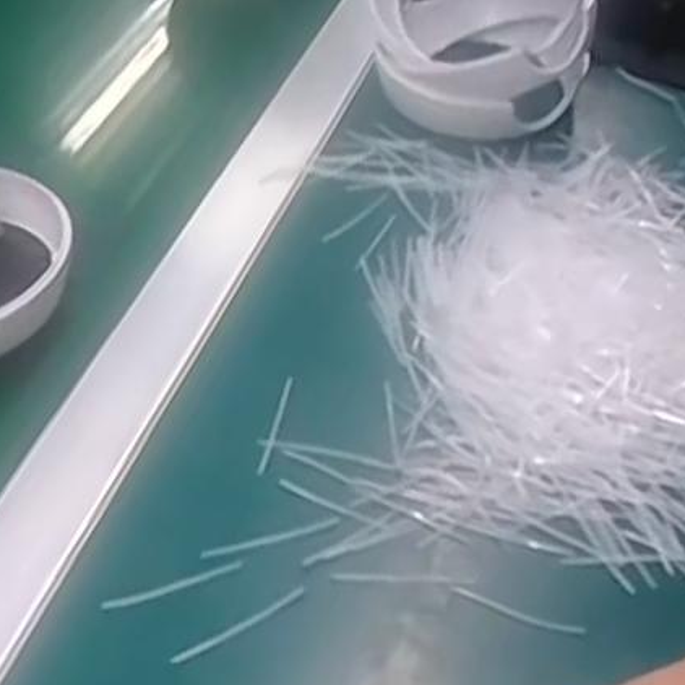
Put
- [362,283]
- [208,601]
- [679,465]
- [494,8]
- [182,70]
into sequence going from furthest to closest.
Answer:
[182,70]
[494,8]
[362,283]
[679,465]
[208,601]

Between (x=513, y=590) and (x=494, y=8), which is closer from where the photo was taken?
(x=513, y=590)

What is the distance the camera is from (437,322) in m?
0.517

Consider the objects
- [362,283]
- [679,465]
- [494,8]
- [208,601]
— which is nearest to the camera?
[208,601]

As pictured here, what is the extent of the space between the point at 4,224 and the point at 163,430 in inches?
5.83

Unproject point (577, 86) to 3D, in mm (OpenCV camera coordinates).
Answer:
(132, -144, 648)

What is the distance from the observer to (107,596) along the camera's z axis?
0.412 meters

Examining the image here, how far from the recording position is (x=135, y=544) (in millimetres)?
427

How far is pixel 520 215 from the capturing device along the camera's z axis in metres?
0.565

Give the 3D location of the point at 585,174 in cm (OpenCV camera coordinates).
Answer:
(12.7, -8.8, 60.1)

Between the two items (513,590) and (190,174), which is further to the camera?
(190,174)

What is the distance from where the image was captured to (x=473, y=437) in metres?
0.474

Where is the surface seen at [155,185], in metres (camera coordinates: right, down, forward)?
(-0.147, -0.123, 0.904)

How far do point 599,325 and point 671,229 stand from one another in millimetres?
96

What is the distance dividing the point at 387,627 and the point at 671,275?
0.752ft

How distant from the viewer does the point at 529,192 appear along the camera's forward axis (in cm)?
58.5

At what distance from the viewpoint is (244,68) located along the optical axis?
0.789m

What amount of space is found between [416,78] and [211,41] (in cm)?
23.1

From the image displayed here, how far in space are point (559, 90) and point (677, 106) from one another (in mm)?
67

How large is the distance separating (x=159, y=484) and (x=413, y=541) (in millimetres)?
100

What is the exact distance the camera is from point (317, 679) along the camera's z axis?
0.401m

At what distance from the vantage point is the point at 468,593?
426 mm

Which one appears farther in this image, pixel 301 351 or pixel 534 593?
pixel 301 351
